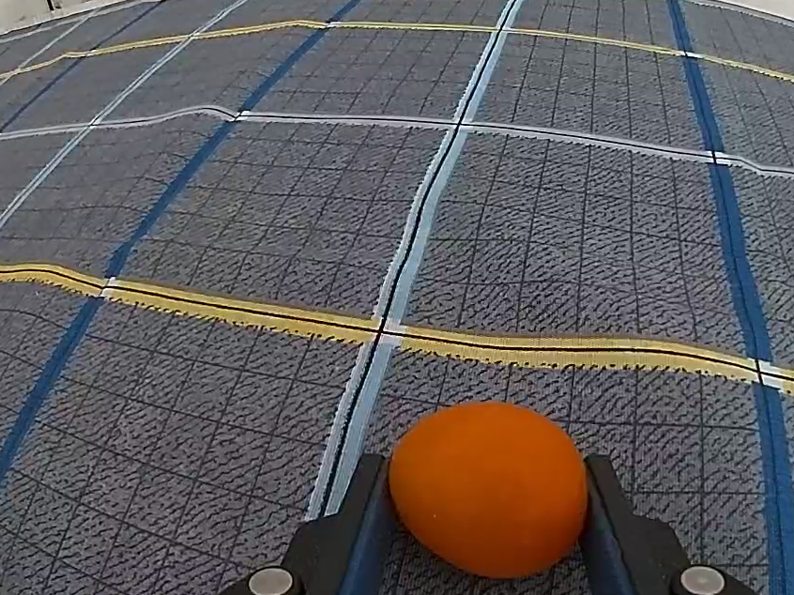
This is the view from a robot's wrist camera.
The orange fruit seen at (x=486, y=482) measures 4 centimetres across.
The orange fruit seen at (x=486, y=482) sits 10 centimetres from the camera.
